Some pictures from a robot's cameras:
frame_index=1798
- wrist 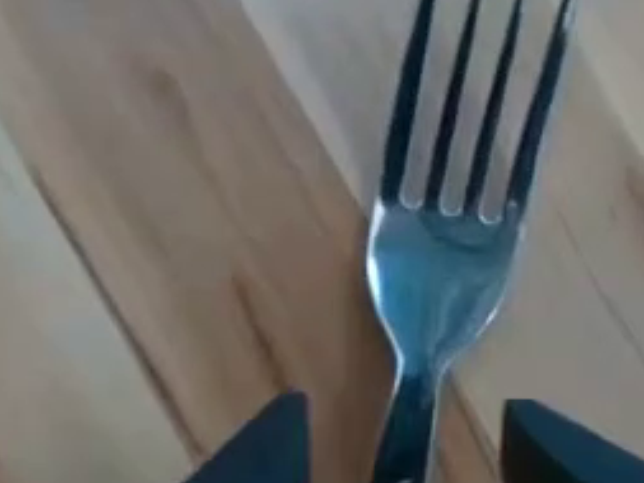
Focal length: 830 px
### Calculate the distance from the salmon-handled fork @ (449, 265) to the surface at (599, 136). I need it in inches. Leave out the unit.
1.2

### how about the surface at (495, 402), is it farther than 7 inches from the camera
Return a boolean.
False

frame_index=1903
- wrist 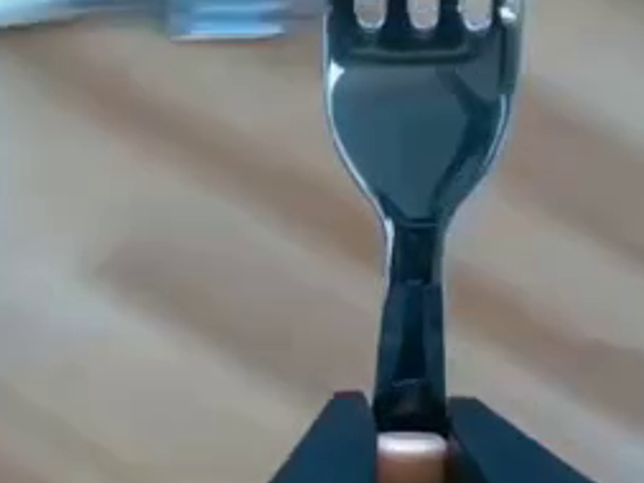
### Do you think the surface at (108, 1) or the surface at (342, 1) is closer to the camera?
surface at (342, 1)

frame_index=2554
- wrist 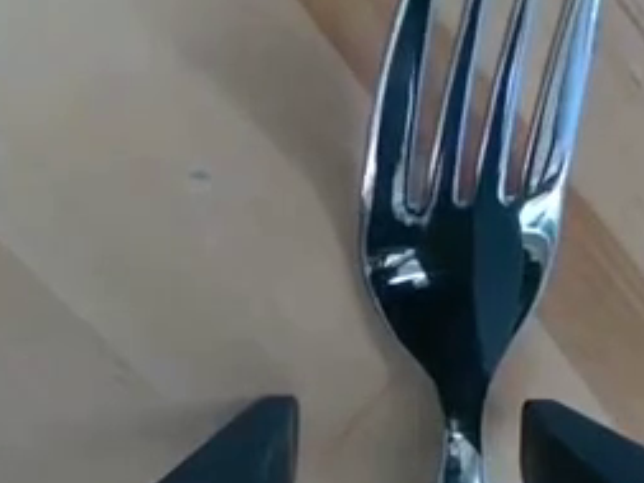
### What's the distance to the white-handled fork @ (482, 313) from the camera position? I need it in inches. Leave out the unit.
3.8

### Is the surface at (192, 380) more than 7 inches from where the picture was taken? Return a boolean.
False

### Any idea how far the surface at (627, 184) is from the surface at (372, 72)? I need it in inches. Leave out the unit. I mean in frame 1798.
1.7

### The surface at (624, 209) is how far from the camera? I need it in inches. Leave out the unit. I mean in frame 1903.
9.6

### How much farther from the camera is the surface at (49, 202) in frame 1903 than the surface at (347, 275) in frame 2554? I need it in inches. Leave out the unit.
6.0

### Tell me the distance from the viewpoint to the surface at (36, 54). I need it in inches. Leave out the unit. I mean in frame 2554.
3.3

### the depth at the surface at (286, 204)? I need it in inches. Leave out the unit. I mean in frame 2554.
3.7

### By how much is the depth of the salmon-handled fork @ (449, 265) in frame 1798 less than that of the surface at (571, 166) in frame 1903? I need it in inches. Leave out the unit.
4.6

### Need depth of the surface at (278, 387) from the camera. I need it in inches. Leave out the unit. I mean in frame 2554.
4.0

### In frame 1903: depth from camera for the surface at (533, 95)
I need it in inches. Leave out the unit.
9.7

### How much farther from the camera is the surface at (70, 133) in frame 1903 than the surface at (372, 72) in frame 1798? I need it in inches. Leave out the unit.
4.6

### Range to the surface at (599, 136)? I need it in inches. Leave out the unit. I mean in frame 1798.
5.1

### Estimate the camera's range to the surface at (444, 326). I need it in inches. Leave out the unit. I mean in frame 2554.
3.8

